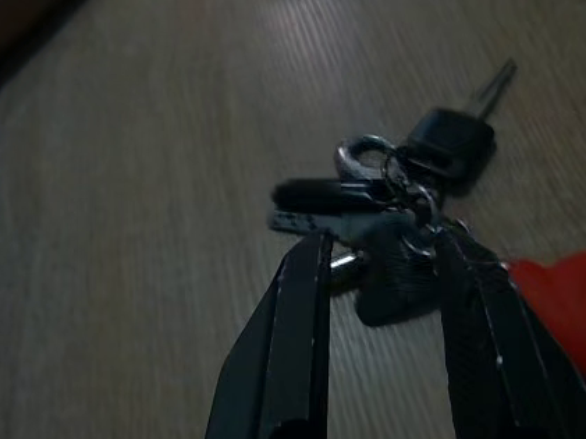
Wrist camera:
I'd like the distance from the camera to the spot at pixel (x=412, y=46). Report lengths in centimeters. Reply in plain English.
The camera sees the spot at pixel (x=412, y=46) at a depth of 25 cm.
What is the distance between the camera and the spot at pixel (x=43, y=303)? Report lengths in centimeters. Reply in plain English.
The depth of the spot at pixel (x=43, y=303) is 22 cm.
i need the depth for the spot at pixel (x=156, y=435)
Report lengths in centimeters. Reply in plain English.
The camera is separated from the spot at pixel (x=156, y=435) by 18 cm.
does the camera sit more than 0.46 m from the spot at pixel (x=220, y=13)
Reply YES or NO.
NO
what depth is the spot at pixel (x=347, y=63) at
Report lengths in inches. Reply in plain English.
Looking through the camera, the spot at pixel (x=347, y=63) is about 10 in away.
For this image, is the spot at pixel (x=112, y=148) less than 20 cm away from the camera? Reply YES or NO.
NO
